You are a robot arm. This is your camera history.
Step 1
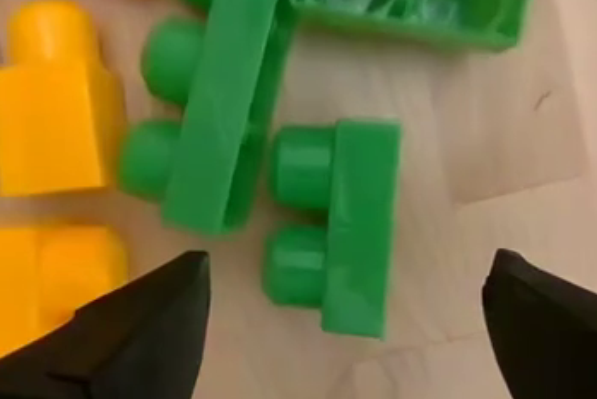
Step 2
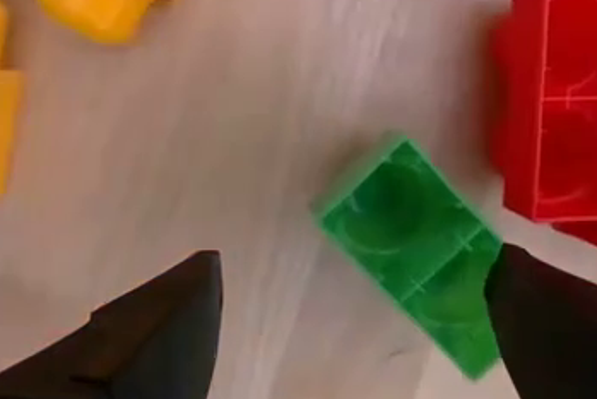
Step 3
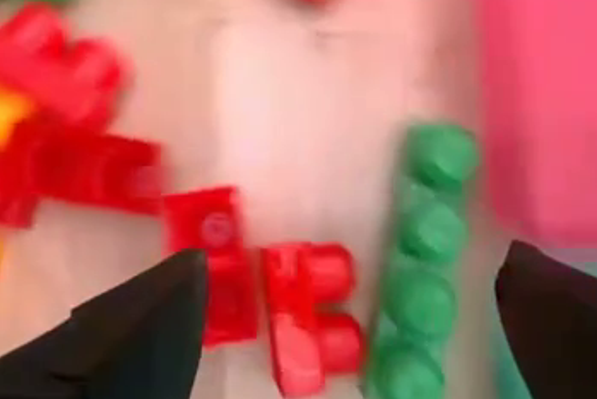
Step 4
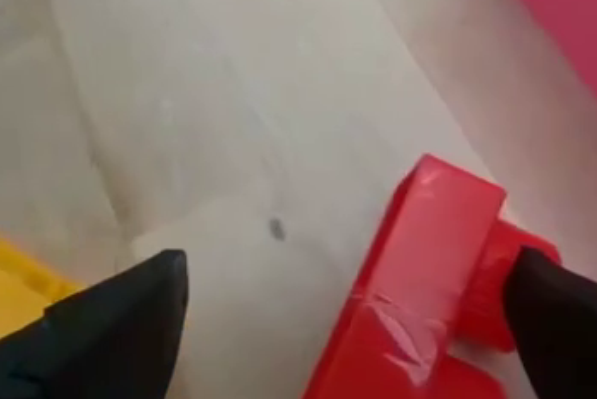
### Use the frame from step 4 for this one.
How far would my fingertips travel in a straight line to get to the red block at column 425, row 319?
0.6 in

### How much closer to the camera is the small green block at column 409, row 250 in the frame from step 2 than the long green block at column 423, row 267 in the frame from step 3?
3.3 in

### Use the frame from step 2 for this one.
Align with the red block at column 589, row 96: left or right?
right

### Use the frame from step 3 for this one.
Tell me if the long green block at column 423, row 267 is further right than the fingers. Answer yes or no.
yes

